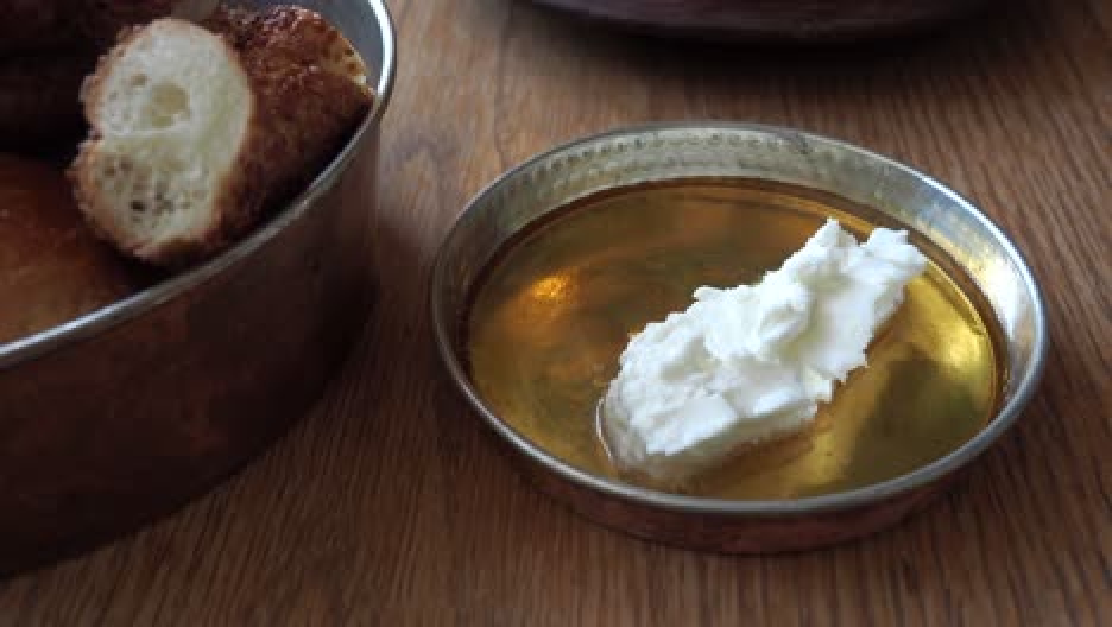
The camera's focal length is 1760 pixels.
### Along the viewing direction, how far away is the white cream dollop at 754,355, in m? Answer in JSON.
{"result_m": 0.38}

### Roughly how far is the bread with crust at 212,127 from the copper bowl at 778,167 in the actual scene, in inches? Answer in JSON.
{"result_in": 6}

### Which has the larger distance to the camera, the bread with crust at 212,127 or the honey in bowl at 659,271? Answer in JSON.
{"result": "honey in bowl"}

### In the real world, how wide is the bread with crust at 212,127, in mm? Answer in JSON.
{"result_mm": 44}

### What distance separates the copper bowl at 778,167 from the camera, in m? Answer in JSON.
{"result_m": 0.45}

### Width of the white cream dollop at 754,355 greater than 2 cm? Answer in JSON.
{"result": true}

